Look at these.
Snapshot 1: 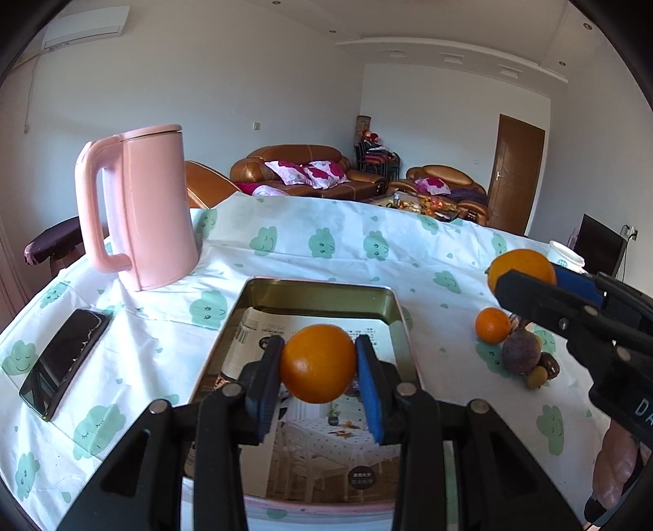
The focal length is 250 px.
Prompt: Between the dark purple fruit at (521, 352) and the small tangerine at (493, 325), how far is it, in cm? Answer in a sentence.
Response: The distance from the small tangerine at (493, 325) to the dark purple fruit at (521, 352) is 5.3 cm.

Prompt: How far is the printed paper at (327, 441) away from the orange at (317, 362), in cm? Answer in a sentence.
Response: The 3D distance between the printed paper at (327, 441) and the orange at (317, 362) comes to 9.7 cm.

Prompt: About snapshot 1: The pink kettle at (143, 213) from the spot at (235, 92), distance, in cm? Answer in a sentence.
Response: Measured point to point, the pink kettle at (143, 213) and the spot at (235, 92) are 271.4 cm apart.

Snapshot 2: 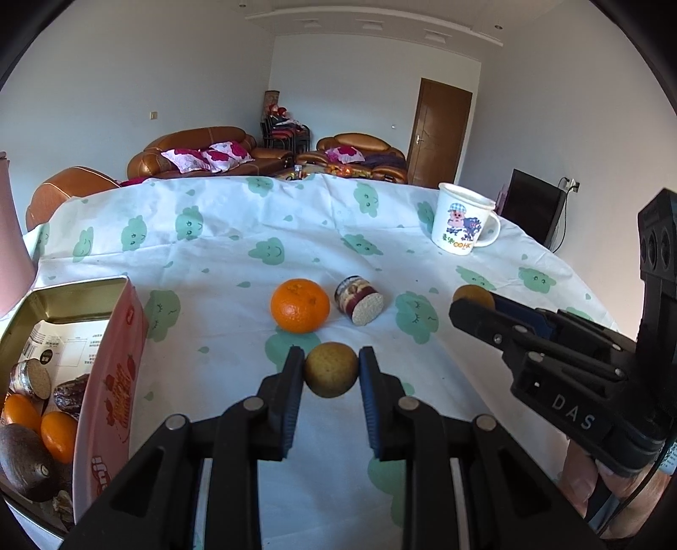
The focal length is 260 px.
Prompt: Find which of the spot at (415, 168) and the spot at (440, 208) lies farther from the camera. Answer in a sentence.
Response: Of the spot at (415, 168) and the spot at (440, 208), the one with the larger depth is the spot at (415, 168).

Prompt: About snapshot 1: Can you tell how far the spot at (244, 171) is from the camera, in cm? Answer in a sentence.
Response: The z-distance from the camera to the spot at (244, 171) is 234.1 cm.

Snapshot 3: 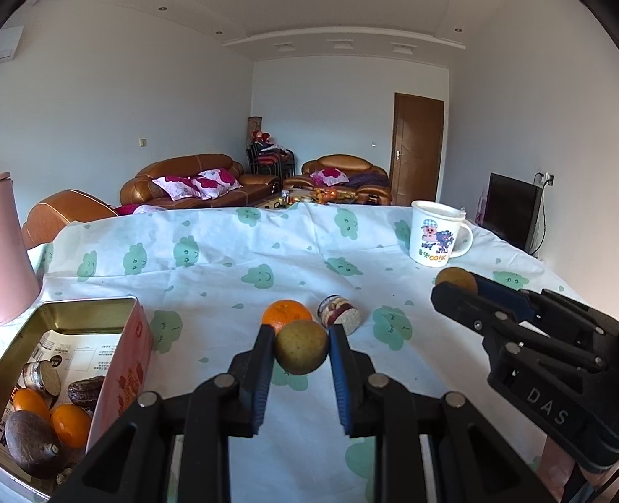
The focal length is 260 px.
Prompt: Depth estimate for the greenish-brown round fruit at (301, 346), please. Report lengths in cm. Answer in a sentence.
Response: The distance between the lens and the greenish-brown round fruit at (301, 346) is 10.3 cm.

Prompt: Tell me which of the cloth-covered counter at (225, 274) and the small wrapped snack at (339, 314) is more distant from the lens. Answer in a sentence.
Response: When the cloth-covered counter at (225, 274) and the small wrapped snack at (339, 314) are compared by camera distance, the farther is the cloth-covered counter.

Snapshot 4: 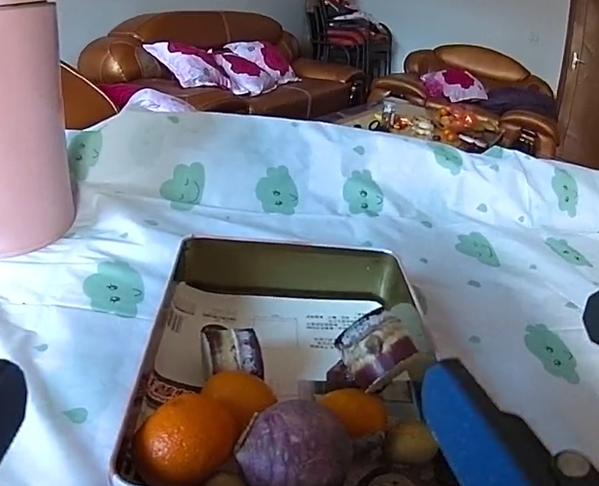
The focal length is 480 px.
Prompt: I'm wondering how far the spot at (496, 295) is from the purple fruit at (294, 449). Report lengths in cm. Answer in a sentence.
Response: A string stretched from the purple fruit at (294, 449) to the spot at (496, 295) would measure 27.1 cm.

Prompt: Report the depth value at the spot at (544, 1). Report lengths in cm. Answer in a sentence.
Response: The z-distance from the camera to the spot at (544, 1) is 357.8 cm.

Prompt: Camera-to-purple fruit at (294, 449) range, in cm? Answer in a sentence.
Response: Relative to the camera, the purple fruit at (294, 449) sits at a depth of 17.8 cm.

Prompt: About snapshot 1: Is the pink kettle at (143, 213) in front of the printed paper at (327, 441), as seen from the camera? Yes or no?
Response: No

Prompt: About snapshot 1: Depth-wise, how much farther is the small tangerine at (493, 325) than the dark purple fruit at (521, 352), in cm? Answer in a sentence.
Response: Relative to the dark purple fruit at (521, 352), the small tangerine at (493, 325) is further back by 4.7 cm.

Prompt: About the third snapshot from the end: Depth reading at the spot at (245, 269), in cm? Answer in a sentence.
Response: In camera coordinates, the spot at (245, 269) has a depth of 26.8 cm.

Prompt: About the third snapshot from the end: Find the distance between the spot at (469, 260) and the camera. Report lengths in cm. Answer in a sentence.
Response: Along the camera's viewing axis, the spot at (469, 260) is 37.2 cm out.

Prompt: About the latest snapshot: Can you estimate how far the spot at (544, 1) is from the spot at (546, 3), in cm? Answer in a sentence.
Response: The direct distance between the spot at (546, 3) and the spot at (544, 1) works out to 3.0 cm.

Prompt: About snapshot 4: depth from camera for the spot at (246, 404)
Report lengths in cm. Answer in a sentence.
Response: The distance from the camera to the spot at (246, 404) is 21.3 cm.

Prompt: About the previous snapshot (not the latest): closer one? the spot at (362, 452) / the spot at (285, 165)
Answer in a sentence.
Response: Between the spot at (362, 452) and the spot at (285, 165), the one that comes first in depth is the spot at (362, 452).

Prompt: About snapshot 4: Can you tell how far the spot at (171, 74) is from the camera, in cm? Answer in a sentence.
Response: From the lens, the spot at (171, 74) is about 243.6 cm away.

